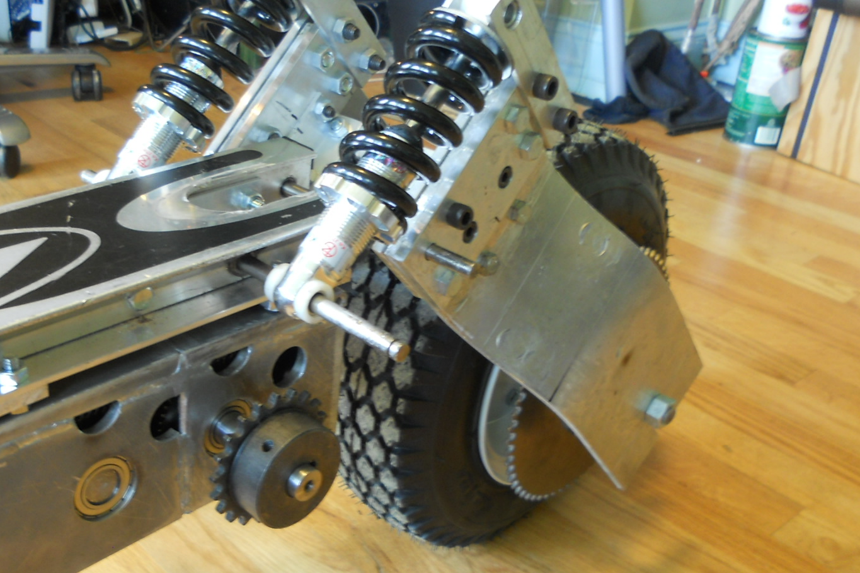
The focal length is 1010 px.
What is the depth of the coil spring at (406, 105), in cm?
46.2
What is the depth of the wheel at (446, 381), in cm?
72.2
